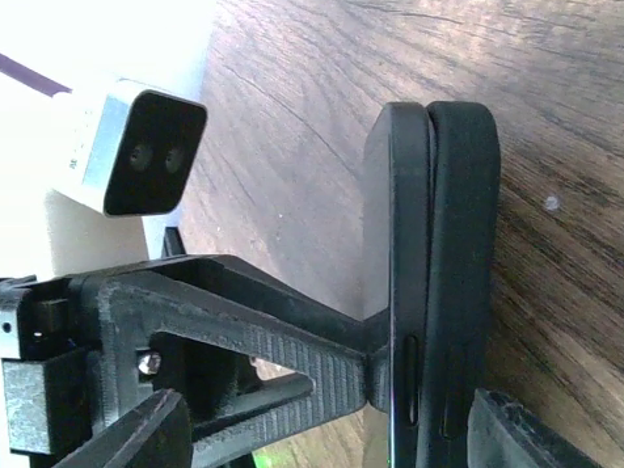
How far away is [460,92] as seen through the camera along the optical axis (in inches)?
5.98

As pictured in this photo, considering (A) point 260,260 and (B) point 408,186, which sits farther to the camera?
(A) point 260,260

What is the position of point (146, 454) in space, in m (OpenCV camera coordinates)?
(-0.025, 0.033, 0.077)

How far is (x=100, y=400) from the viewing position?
0.502 feet

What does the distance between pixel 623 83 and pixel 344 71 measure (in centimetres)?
12.9

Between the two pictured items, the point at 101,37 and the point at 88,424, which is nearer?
the point at 88,424

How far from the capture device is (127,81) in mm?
155

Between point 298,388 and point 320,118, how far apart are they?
128 millimetres

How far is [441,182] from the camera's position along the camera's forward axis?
0.331 ft

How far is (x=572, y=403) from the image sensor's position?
11.3 cm

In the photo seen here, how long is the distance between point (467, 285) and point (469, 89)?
0.070 m

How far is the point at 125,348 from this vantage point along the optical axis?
0.150m

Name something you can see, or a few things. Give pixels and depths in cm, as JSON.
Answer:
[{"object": "phone", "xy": [400, 252], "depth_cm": 10.5}]

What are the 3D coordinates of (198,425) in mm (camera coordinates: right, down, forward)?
(-36, 61, 162)

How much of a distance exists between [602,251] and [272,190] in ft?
0.659

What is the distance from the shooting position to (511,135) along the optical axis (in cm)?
13.4

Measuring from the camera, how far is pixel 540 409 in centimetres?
12.1

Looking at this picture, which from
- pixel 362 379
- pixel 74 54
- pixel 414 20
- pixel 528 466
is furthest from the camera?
pixel 74 54
